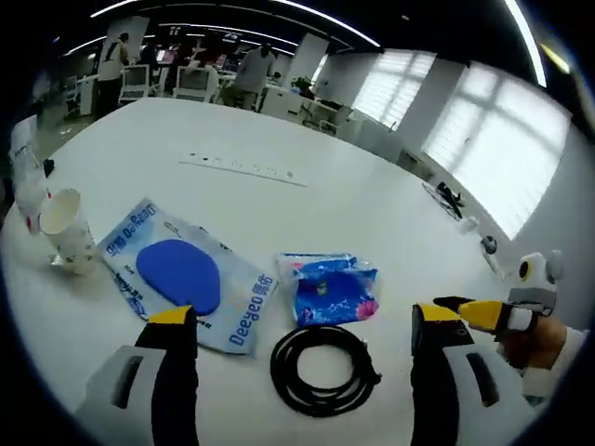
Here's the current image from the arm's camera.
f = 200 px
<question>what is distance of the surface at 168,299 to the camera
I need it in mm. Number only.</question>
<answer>153</answer>
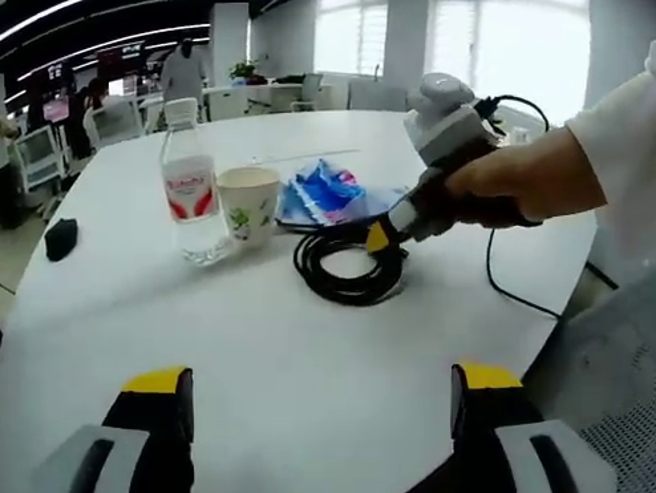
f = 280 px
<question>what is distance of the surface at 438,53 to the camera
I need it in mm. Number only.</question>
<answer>2258</answer>
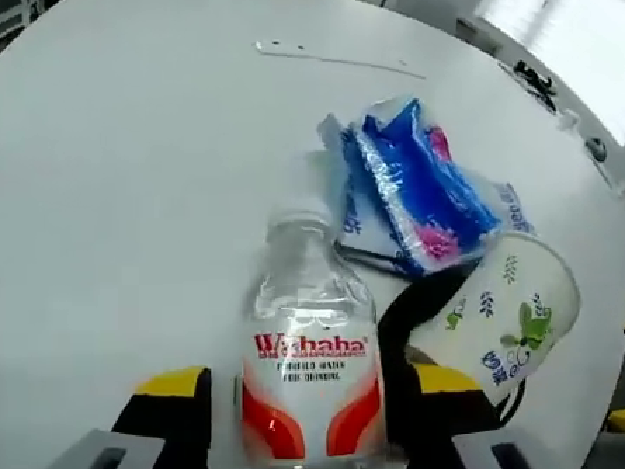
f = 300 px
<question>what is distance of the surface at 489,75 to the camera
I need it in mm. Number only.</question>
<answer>708</answer>
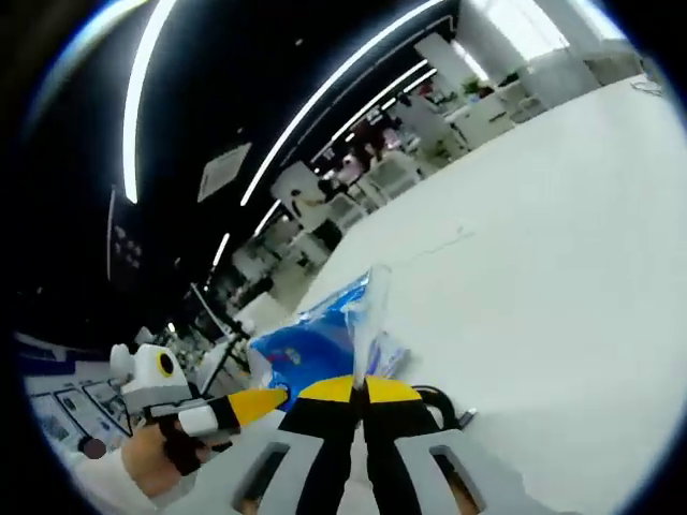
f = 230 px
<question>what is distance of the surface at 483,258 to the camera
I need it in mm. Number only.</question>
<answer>341</answer>
